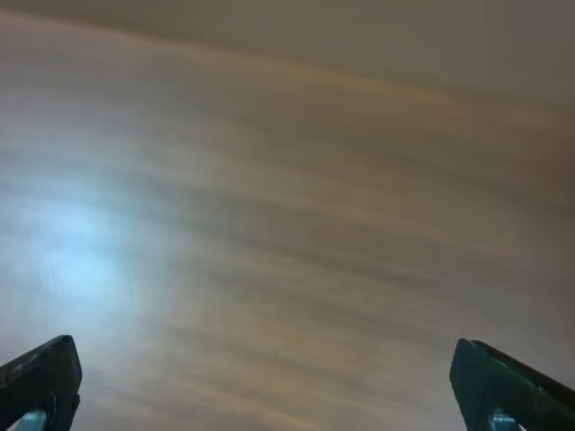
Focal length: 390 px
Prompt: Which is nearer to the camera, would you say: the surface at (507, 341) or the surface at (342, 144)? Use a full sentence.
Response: Between the surface at (507, 341) and the surface at (342, 144), the one closer to the camera is the surface at (507, 341).

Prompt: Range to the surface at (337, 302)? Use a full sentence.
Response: The estimated depth of the surface at (337, 302) from the camera is 37.3 centimetres.

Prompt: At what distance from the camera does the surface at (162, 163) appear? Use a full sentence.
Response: The surface at (162, 163) appears at a camera distance of 42.0 centimetres.

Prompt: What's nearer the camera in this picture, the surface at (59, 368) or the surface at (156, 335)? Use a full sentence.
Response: Looking at the surface at (59, 368) and the surface at (156, 335), what sits nearer the lens is the surface at (59, 368).

